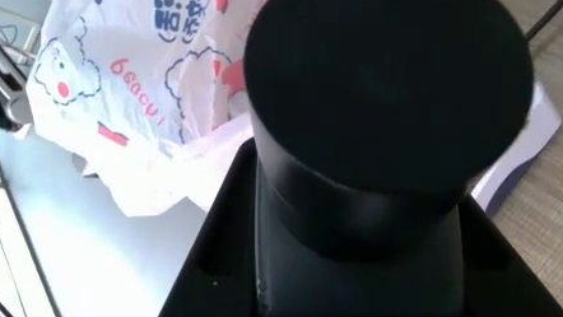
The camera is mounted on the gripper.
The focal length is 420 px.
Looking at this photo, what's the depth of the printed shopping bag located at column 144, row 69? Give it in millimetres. 390 mm
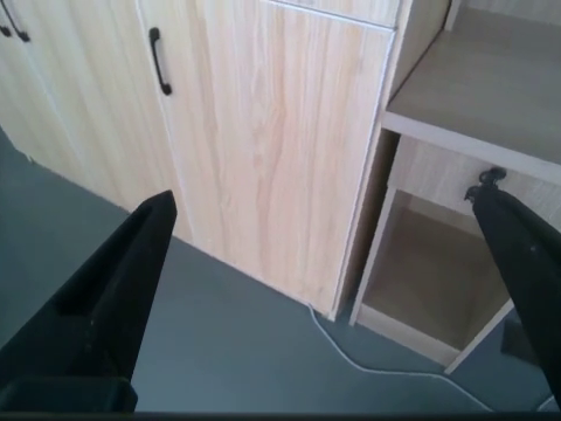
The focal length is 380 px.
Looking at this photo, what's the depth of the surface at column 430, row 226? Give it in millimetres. 1136 mm
